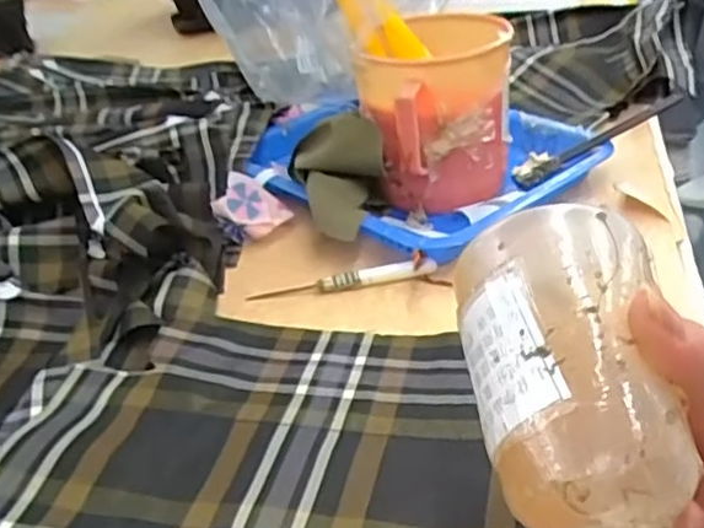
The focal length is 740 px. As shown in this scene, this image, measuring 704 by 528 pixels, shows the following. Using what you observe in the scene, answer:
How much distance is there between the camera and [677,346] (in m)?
0.205

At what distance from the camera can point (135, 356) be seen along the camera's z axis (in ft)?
1.482

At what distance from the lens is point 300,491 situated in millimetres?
350

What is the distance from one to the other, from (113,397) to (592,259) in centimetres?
29.8

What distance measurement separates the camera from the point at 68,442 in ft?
1.295

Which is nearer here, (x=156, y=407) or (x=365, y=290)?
(x=156, y=407)

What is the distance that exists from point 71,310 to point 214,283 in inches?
3.62

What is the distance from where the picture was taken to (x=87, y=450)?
38.9 cm

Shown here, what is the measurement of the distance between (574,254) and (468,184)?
0.331 meters

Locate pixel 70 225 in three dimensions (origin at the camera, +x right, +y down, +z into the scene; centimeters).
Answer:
(-18.6, -2.6, 49.8)

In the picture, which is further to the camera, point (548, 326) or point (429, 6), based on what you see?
point (429, 6)

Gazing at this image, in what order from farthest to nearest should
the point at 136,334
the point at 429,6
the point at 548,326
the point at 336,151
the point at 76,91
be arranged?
the point at 76,91 > the point at 429,6 > the point at 336,151 > the point at 136,334 > the point at 548,326

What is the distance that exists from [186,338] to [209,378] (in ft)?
0.119

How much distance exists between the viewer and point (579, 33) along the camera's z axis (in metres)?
0.850

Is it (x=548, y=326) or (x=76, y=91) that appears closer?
(x=548, y=326)

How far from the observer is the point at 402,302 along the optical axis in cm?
47.7

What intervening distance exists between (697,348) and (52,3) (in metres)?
1.276

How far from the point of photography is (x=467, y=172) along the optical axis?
0.541 meters

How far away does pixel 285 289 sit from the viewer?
50.1 centimetres

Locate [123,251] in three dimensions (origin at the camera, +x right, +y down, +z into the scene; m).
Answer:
(-0.147, -0.008, 0.482)

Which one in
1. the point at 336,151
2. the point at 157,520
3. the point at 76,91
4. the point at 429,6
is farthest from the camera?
the point at 76,91

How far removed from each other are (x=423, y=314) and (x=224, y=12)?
0.365 metres

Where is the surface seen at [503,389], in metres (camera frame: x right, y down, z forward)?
(0.045, 0.038, 0.219)
